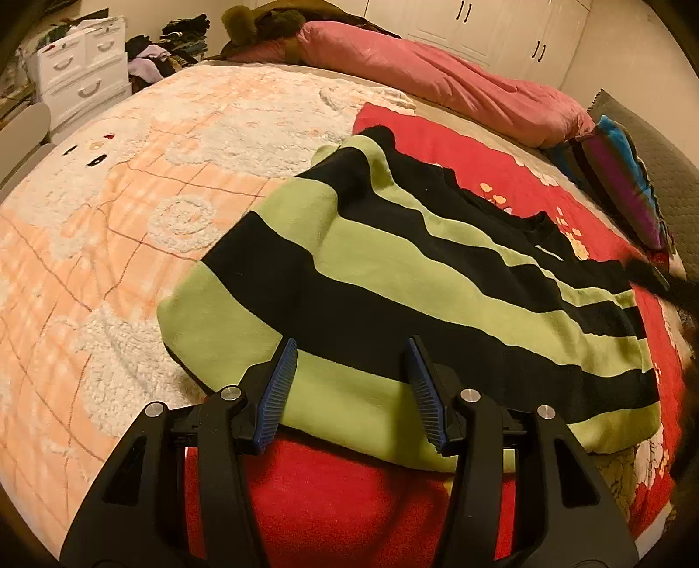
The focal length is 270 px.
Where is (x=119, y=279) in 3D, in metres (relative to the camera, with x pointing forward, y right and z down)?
(0.141, -0.164, 0.001)

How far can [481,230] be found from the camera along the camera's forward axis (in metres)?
0.204

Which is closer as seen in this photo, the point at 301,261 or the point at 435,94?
the point at 301,261

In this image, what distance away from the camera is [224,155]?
0.247m

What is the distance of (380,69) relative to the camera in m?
0.569

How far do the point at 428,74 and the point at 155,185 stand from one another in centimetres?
68.9

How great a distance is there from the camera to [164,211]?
186 mm

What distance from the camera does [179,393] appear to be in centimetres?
11.2

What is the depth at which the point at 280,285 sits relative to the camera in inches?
4.89

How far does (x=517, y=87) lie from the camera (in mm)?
536

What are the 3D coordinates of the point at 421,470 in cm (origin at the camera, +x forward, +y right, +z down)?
(10.7, 3.6, 9.6)

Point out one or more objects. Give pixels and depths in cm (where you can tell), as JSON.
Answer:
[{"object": "pink duvet", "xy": [436, 74], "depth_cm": 53.7}, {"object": "green-and-black striped sweater", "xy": [392, 280], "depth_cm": 14.5}, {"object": "red flowered blanket", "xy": [349, 503], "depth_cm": 9.1}, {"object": "fluffy peach blanket", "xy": [109, 197]}, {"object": "striped cushion", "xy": [620, 175]}]

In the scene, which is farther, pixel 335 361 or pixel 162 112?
pixel 162 112

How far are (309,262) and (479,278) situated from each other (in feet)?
0.368

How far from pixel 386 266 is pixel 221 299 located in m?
0.089

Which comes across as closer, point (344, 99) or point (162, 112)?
point (162, 112)

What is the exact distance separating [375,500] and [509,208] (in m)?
0.328

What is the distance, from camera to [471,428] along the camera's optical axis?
6.1 centimetres
